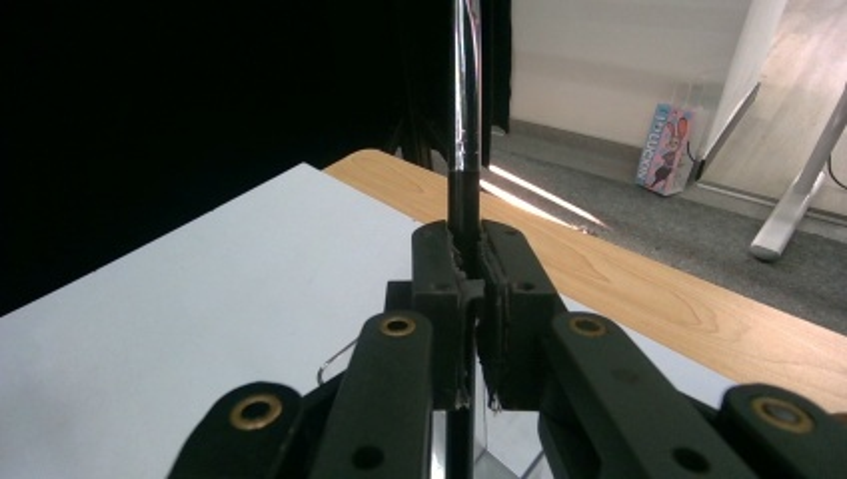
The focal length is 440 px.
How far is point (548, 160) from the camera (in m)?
1.689
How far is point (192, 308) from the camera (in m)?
0.366
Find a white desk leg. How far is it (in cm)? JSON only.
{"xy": [798, 188], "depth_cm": 130.9}
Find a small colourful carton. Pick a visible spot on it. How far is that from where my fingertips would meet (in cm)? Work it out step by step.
Where the fingertips would meet: pixel (457, 264), depth ~ 11.2 cm
Small colourful carton: pixel (668, 148), depth ~ 135.9 cm
Forward = object depth - fingertip depth = 135.9 - 11.2 = 124.7 cm
Right of the fingertips ~ 76.4 cm
Down from the fingertips ~ -29.1 cm
Straight-line distance = sqrt(forward**2 + right**2 + down**2) = sqrt(124.7**2 + 76.4**2 + (-29.1)**2) = 149.1 cm
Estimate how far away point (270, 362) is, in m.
0.314
